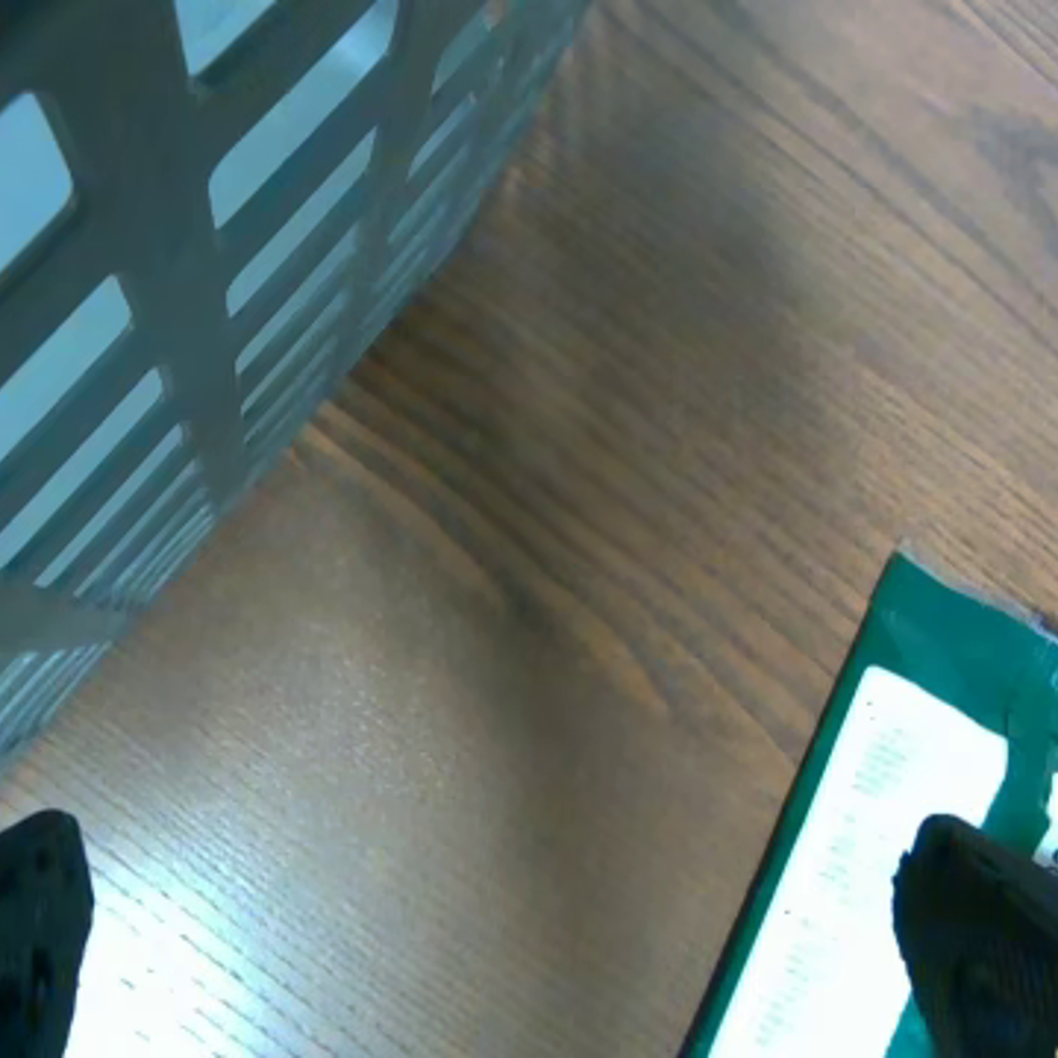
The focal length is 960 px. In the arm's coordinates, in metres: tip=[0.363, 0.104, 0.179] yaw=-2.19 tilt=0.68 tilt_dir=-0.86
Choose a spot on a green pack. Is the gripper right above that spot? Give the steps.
Green pack: at (985, 730)
Where the gripper would land: (358, 775)
Gap right in the image ≈ 0.199 m
Gap up in the image ≈ 0.014 m
Image right, in the arm's axes = (cos(yaw), sin(yaw)) = (cos(-2.19), sin(-2.19)) = (-0.580, -0.814)
Image up, in the arm's axes = (-sin(yaw), cos(yaw)) = (0.814, -0.580)
Move = gap right * image right + gap up * image up = 0.199 * (-0.580, -0.814) + 0.014 * (0.814, -0.580) = (-0.104, -0.170) m
New position = tip + move = (0.363, 0.104) + (-0.104, -0.170) = (0.259, -0.066) m
Length of the move = sqrt((-0.104)^2 + (-0.170)^2) = 0.199 m
Lined up (within 0.02 m)? 0.199 >= 0.02, so no
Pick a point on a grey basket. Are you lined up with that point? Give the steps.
Grey basket: at (180, 186)
Where the gripper would land: (358, 775)
Gap right in the image ≈ -0.028 m
Gap up in the image ≈ 0.053 m
Image right, in the arm's axes = (cos(yaw), sin(yaw)) = (cos(-2.19), sin(-2.19)) = (-0.580, -0.814)
Image up, in the arm's axes = (-sin(yaw), cos(yaw)) = (0.814, -0.580)
Move = gap right * image right + gap up * image up = -0.028 * (-0.580, -0.814) + 0.053 * (0.814, -0.580) = (0.059, -0.008) m
New position = tip + move = (0.363, 0.104) + (0.059, -0.008) = (0.422, 0.096) m
Length of the move = sqrt(0.059^2 + (-0.008)^2) = 0.060 m
Lined up (within 0.02 m)? 0.060 >= 0.02, so no
